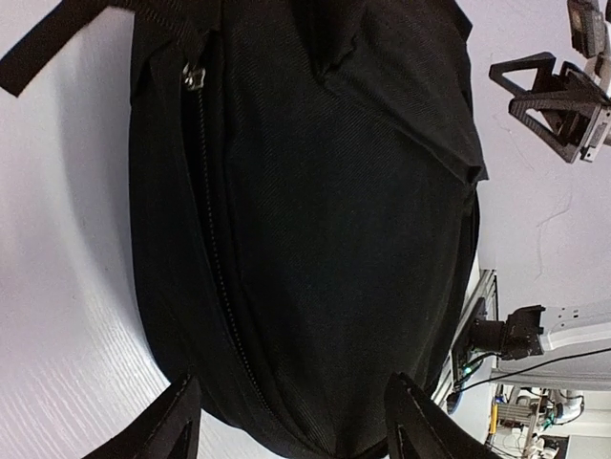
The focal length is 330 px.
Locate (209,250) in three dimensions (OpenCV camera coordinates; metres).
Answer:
(-0.030, 0.009, 0.108)

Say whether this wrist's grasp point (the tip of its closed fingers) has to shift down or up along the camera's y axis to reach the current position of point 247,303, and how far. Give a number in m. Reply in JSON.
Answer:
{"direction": "up", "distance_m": 0.023}

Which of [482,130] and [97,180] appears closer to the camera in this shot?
[97,180]

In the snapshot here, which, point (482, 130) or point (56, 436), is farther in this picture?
point (482, 130)

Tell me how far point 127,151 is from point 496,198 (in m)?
0.676

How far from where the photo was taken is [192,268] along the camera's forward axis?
4.64 inches

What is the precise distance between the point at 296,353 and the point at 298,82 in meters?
0.106

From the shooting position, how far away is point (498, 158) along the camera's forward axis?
1.877 feet

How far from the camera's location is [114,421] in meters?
0.146

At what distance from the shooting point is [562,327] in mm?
381

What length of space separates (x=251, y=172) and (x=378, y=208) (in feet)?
0.235

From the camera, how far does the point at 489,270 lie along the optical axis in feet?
2.160

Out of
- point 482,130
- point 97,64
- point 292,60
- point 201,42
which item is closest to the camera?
point 201,42

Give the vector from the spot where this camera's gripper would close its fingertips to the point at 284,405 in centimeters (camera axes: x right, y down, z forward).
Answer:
(-0.6, 2.2, 2.5)

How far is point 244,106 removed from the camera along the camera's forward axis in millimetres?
104

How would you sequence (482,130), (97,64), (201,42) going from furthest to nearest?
1. (482,130)
2. (97,64)
3. (201,42)

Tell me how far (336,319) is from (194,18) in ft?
0.433

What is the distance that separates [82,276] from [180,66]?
0.402 ft

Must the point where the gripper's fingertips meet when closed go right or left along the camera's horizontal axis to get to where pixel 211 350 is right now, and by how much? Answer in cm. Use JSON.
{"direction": "left", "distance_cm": 3.6}

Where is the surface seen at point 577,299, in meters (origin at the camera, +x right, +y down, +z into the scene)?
(0.616, 0.168, 0.518)

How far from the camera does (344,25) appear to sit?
0.386 feet

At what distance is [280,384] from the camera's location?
118 millimetres

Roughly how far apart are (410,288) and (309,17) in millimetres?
149

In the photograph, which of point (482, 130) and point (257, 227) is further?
point (482, 130)

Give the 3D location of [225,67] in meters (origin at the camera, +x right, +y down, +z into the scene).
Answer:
(-0.023, -0.051, 0.097)

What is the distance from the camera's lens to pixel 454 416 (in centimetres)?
50.1

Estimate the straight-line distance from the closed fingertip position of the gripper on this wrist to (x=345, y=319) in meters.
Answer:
0.053
